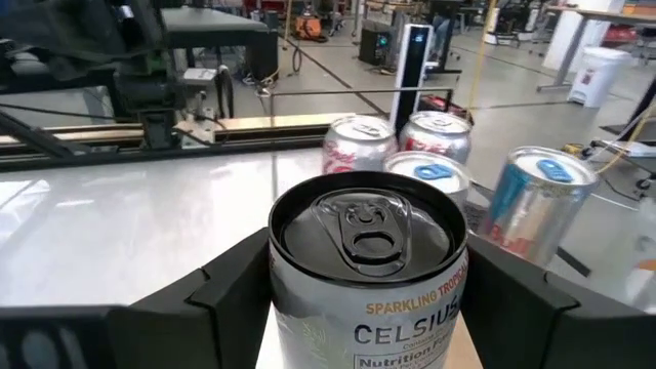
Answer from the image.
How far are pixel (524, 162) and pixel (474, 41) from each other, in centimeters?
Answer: 590.4cm
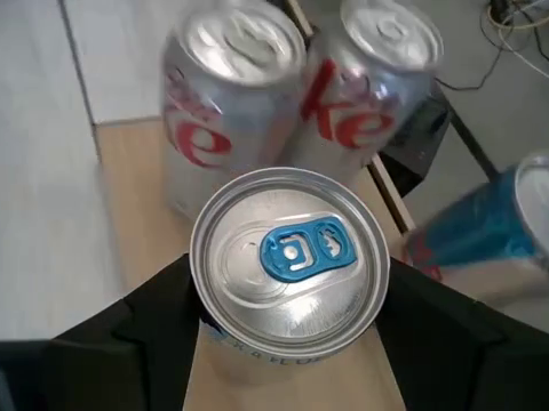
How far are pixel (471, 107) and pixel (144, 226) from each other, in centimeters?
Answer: 198.5cm
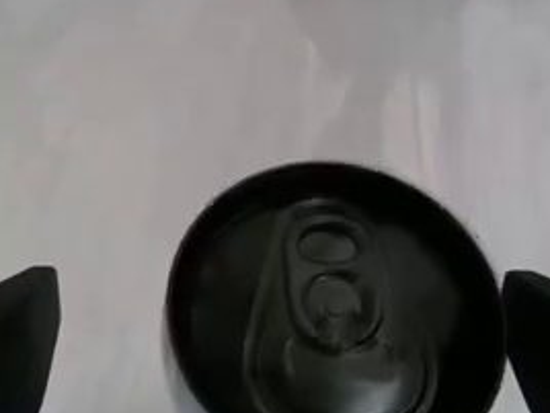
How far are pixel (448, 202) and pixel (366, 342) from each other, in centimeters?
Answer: 22.0cm
